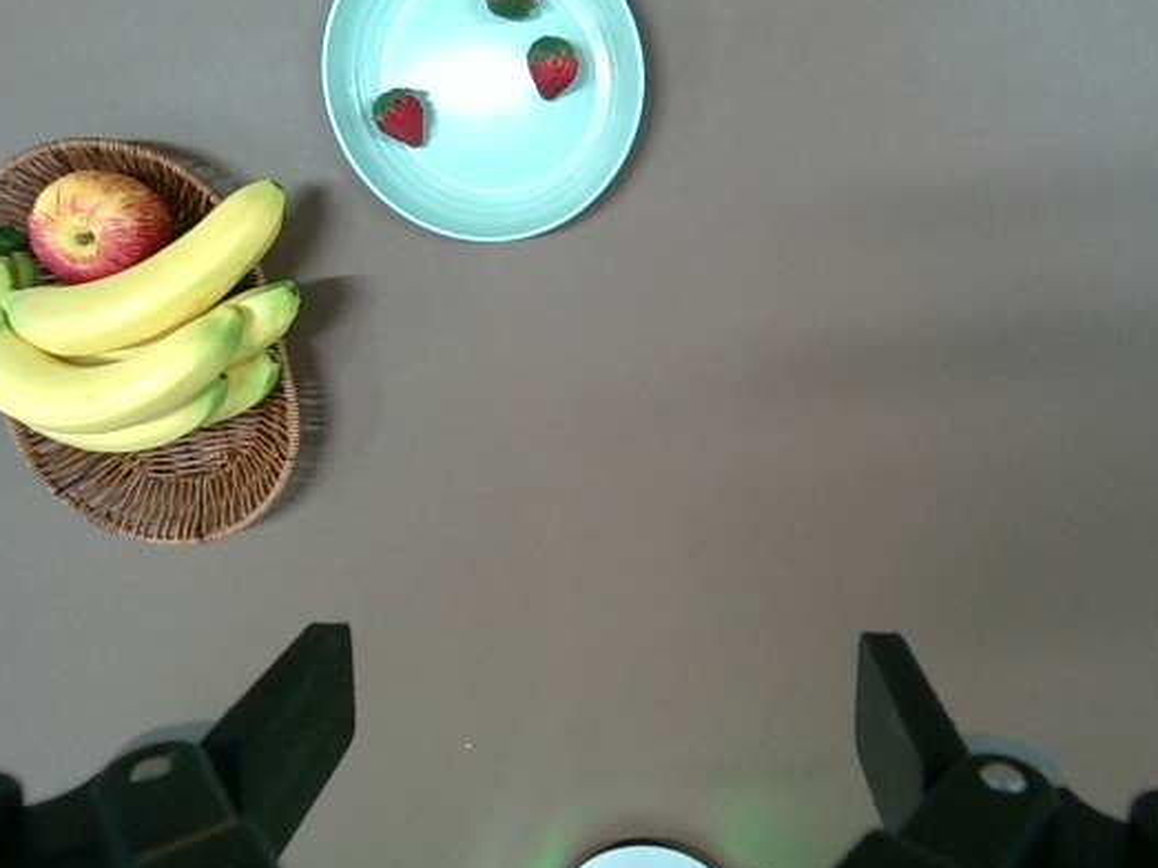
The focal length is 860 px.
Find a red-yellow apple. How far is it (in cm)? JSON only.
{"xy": [98, 224], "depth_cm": 50.4}
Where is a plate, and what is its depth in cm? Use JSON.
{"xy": [477, 173], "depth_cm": 55.4}
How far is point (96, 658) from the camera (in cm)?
66.5
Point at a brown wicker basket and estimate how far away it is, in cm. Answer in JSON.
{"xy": [169, 479], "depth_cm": 61.1}
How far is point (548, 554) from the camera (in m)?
0.631
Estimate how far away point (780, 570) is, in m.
0.631
